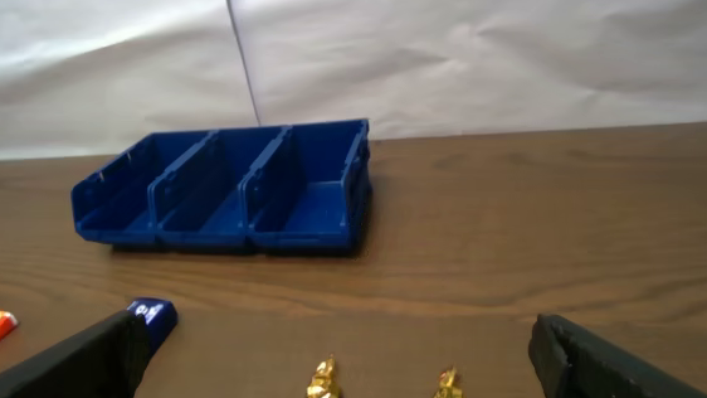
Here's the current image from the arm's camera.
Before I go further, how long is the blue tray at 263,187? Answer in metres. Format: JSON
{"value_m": 0.314}

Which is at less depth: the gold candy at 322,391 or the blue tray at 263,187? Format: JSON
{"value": "gold candy"}

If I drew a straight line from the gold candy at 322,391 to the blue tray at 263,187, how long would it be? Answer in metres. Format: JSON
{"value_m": 0.209}

